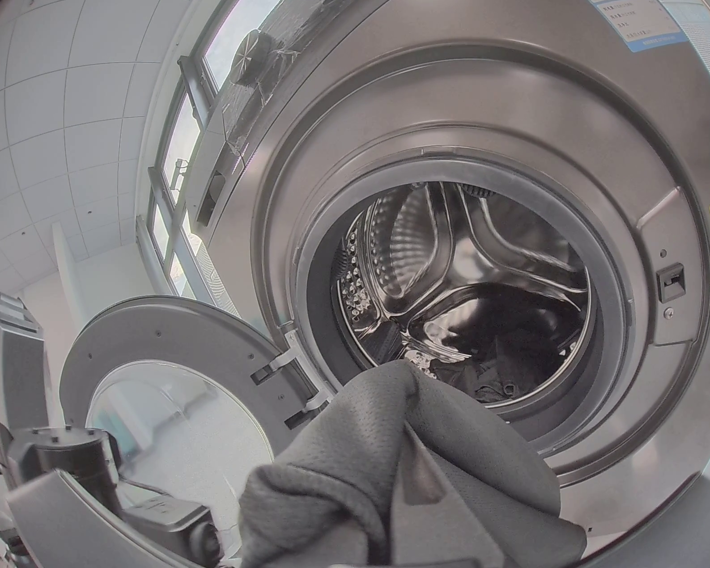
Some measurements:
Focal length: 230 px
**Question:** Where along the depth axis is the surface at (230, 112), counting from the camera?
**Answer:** That's 21 centimeters.

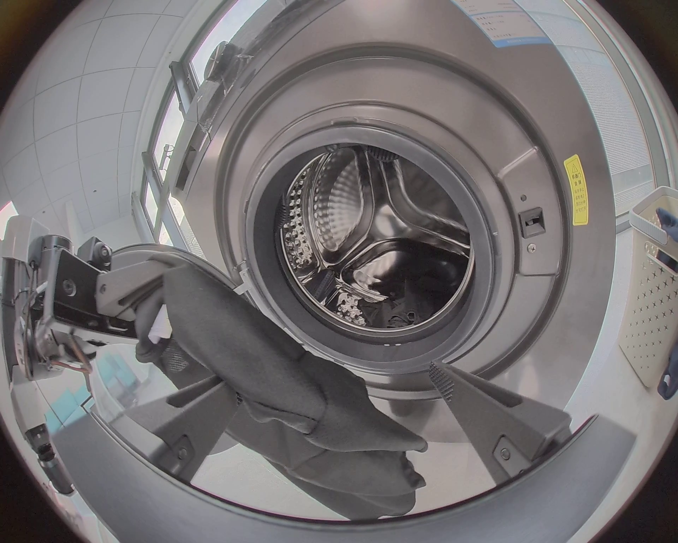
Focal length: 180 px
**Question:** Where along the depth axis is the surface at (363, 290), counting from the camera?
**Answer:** That's 58 centimeters.

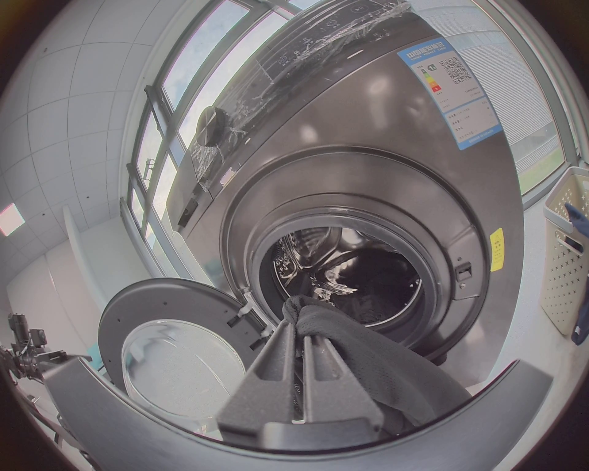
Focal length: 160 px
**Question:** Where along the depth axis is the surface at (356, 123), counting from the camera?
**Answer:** That's 13 centimeters.

